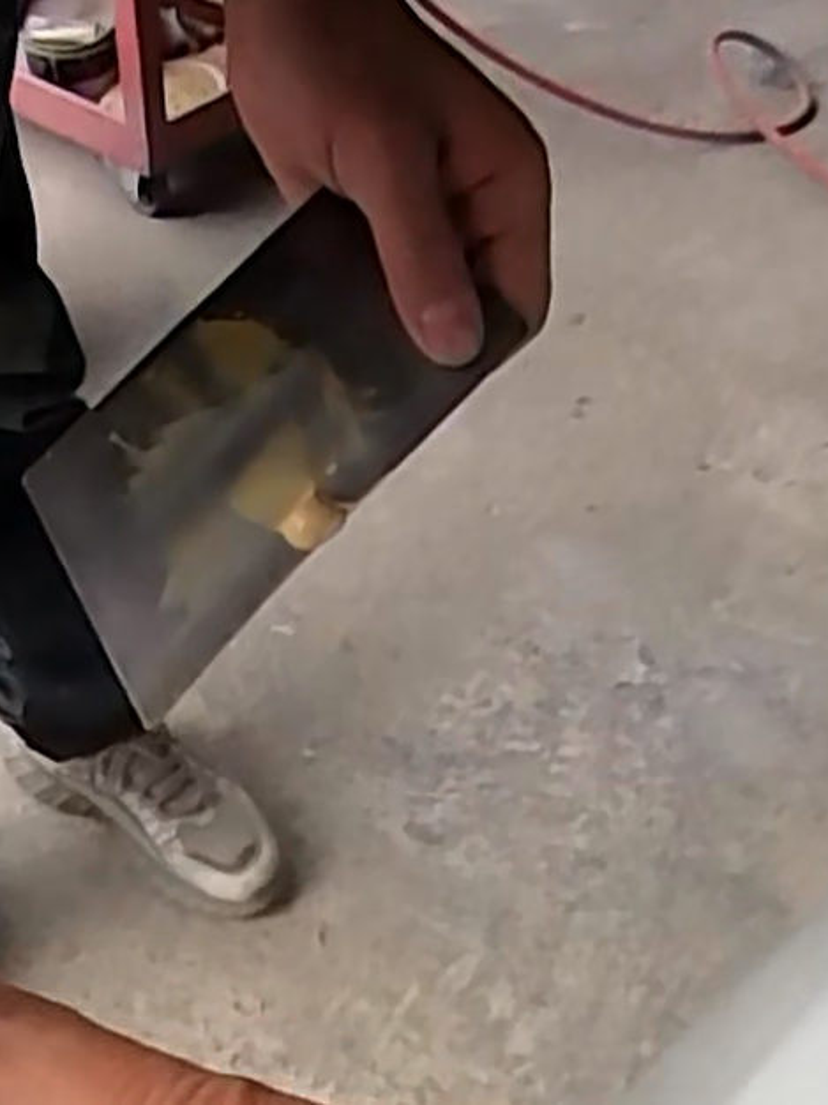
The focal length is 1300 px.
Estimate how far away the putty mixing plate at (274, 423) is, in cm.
34.1
